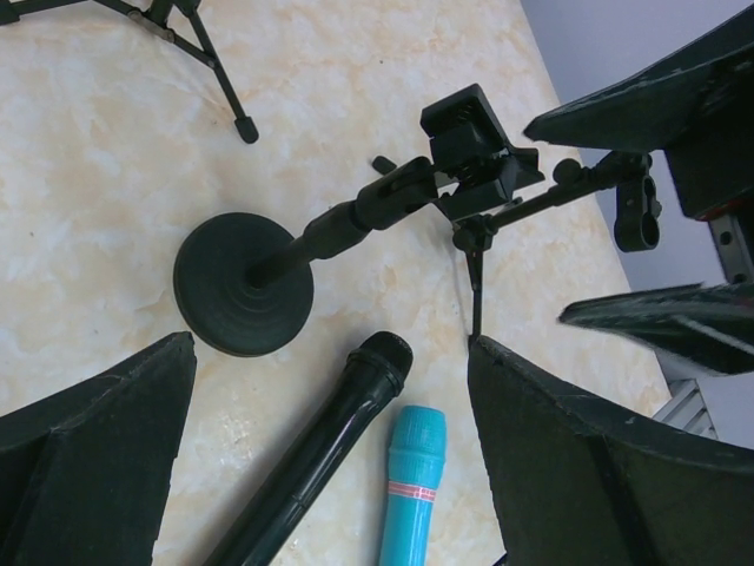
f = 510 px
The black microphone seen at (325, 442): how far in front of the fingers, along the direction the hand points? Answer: 6.4 centimeters
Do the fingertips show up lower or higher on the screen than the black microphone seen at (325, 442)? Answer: higher
